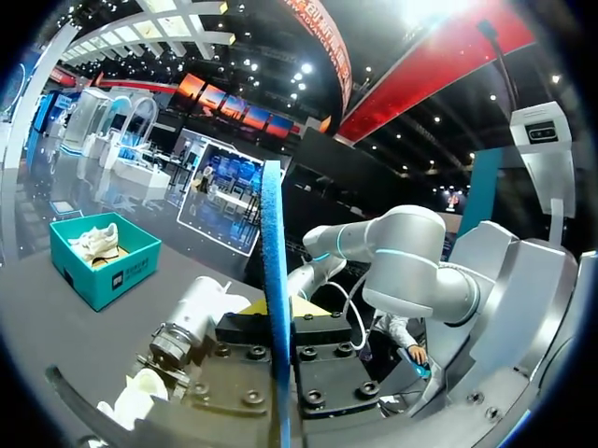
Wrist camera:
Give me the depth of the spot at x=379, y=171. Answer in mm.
2336 mm.

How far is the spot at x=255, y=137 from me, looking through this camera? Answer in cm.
580.4 cm.

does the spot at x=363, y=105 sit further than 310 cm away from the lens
Yes.

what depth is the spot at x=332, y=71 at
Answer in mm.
3455 mm.

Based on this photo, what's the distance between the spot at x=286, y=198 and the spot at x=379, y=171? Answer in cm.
126.8 cm.

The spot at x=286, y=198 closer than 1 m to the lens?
No.

